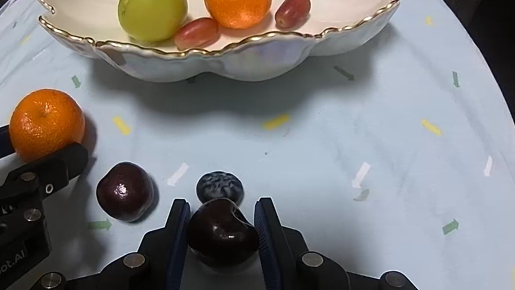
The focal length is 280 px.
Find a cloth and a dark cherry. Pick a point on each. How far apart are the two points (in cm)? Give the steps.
Cloth: pixel (386, 149), depth ~ 13.7 cm
Dark cherry: pixel (221, 236), depth ~ 10.1 cm
Difference across the image ~ 9.6 cm
Depth difference = 13.7 - 10.1 = 3.6 cm
Distance = sqrt(difference across the image**2 + depth difference**2) = sqrt(9.6**2 + 3.6**2) = 10.3 cm
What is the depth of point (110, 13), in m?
0.204
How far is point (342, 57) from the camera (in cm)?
17.3
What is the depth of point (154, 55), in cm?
10.6
